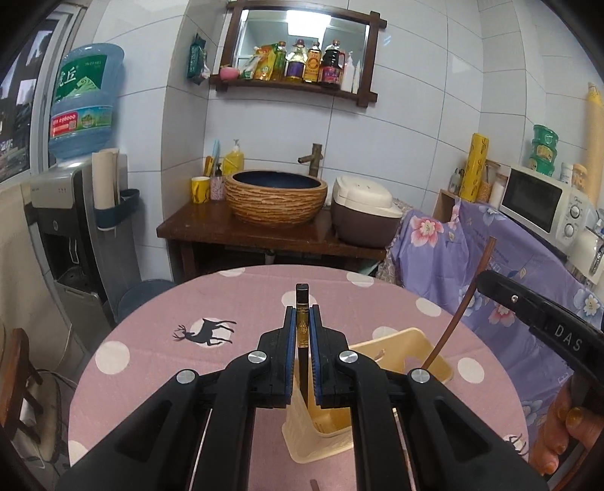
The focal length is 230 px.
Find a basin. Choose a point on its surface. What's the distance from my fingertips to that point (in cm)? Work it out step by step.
Where the fingertips would meet: at (302, 313), depth ~ 13.1 cm
Basin: at (271, 198), depth ~ 68.2 cm
Forward = object depth - fingertip depth = 68.2 - 13.1 = 55.1 cm
Right of the fingertips ~ -9.4 cm
Down from the fingertips ~ -20.1 cm
Total distance = sqrt(forward**2 + right**2 + down**2) = sqrt(55.1**2 + (-9.4)**2 + (-20.1)**2) = 59.4 cm
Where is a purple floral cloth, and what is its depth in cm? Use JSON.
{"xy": [437, 256], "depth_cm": 71.5}
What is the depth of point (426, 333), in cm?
41.4
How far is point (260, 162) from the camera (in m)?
1.029
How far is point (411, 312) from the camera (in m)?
0.473
